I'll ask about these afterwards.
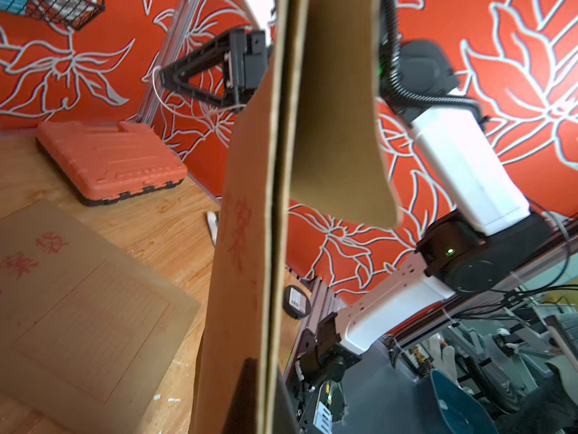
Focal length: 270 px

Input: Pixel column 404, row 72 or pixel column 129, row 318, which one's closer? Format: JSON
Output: {"estimate": "pixel column 404, row 72"}
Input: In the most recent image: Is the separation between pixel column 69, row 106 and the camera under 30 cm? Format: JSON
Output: {"estimate": false}
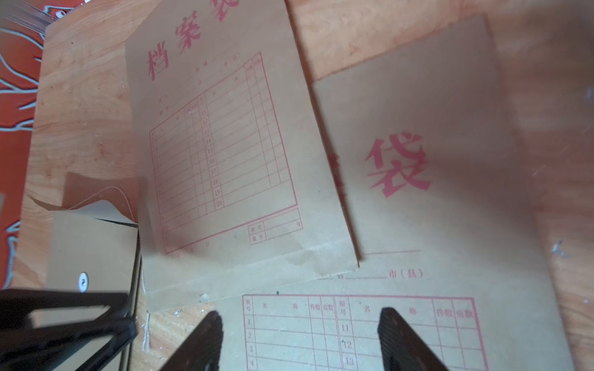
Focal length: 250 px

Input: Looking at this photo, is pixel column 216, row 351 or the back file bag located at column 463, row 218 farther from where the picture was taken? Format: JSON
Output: {"estimate": "back file bag located at column 463, row 218"}
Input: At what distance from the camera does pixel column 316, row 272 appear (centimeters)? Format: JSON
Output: {"estimate_cm": 18.1}
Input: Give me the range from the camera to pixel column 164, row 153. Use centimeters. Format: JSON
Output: {"estimate_cm": 28.5}
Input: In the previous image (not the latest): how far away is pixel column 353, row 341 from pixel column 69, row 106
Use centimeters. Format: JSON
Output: {"estimate_cm": 79.1}
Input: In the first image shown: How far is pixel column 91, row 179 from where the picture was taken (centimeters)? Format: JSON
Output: {"estimate_cm": 47.5}
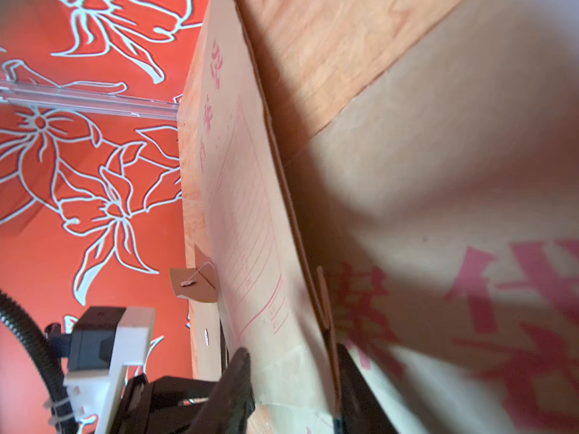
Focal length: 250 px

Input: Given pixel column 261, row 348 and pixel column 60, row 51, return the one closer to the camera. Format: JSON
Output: {"estimate": "pixel column 261, row 348"}
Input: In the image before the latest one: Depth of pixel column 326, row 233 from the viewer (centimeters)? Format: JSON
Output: {"estimate_cm": 17.9}
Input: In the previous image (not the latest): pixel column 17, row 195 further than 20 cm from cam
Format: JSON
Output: {"estimate": true}
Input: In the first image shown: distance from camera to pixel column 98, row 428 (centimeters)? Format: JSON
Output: {"estimate_cm": 30.9}
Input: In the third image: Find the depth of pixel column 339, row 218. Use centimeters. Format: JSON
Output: {"estimate_cm": 10.1}
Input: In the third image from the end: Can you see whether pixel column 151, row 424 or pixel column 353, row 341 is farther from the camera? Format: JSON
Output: {"estimate": "pixel column 353, row 341"}
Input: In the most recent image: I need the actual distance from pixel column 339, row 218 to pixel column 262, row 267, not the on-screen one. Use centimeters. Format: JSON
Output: {"estimate_cm": 6.3}
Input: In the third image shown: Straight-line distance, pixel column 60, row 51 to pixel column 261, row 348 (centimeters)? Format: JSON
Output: {"estimate_cm": 57.9}
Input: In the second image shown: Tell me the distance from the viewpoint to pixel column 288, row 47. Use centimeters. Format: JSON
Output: {"estimate_cm": 21.2}
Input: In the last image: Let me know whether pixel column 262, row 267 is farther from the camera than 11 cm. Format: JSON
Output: {"estimate": true}
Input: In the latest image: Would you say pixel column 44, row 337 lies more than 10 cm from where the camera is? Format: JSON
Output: {"estimate": true}
